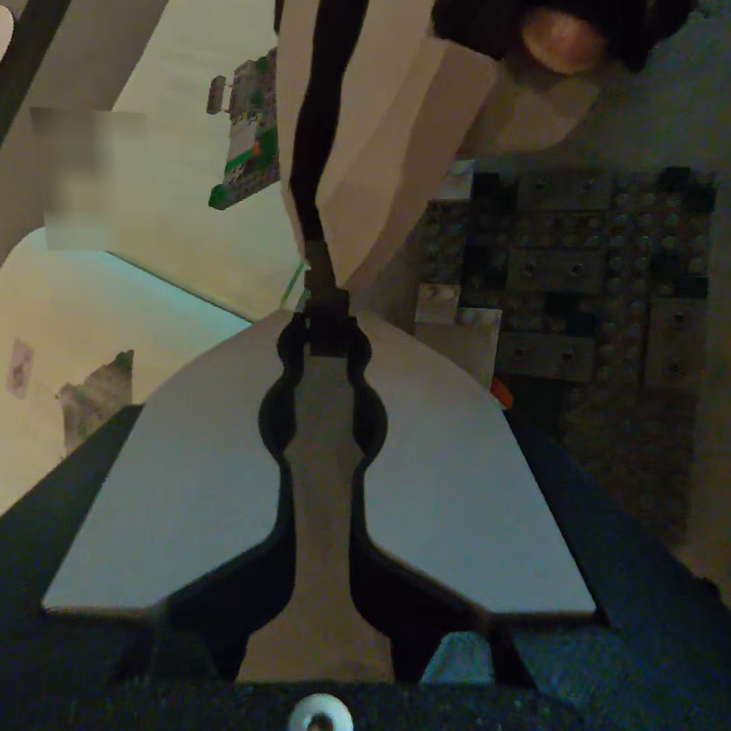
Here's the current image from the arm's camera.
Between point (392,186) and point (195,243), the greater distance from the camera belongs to point (195,243).
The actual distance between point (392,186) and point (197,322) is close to 0.17 m.
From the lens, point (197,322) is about 0.25 m away.
